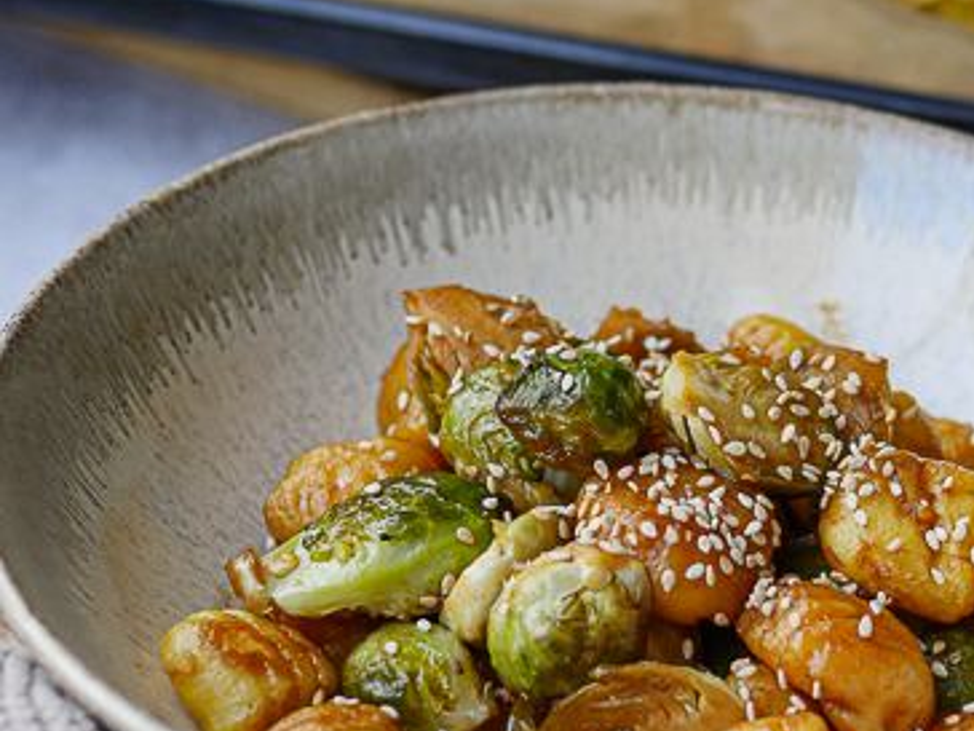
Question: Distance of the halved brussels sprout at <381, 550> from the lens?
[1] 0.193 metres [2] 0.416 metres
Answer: 2

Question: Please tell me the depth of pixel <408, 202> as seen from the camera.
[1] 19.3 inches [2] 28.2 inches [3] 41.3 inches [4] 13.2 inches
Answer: 1

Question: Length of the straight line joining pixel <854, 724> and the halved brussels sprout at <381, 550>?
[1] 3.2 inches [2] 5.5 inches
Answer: 1

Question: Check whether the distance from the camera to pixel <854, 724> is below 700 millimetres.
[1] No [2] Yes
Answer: 2

